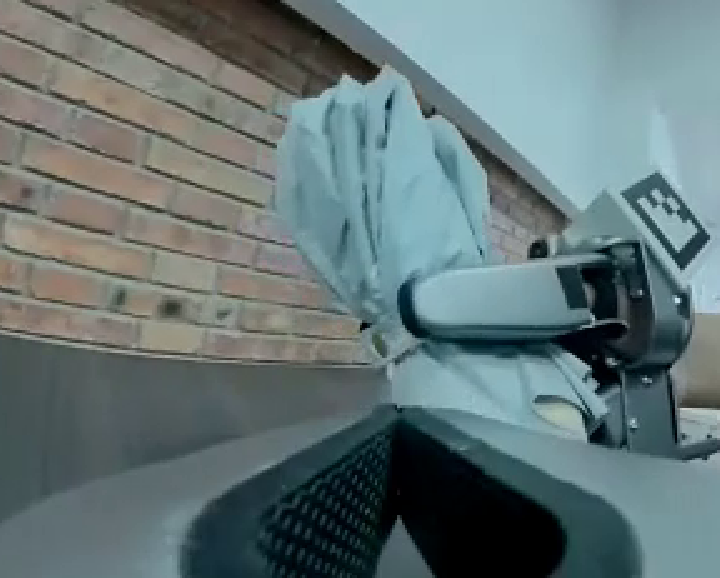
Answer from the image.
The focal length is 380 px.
(1) Which one's nearer, pixel (631,161) or pixel (413,66)?
Solution: pixel (413,66)
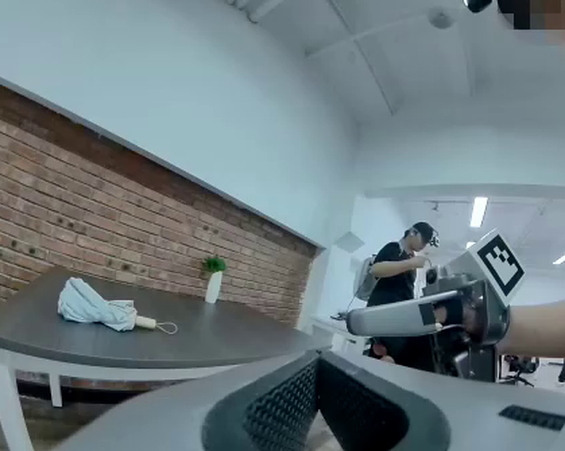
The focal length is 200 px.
(2) Which one's nearer, pixel (208,186) or pixel (391,72)?
Solution: pixel (208,186)
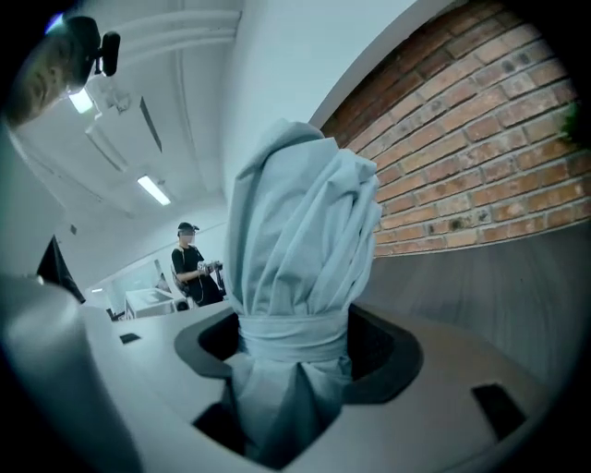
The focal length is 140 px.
(3) Which one's nearer, pixel (261,197) or pixel (217,151)?
Solution: pixel (261,197)
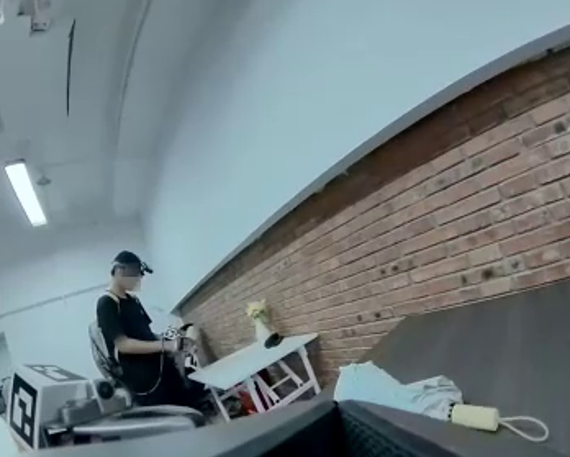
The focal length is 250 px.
(4) Which one's nearer, pixel (526,239) or pixel (158,244)?
Solution: pixel (526,239)
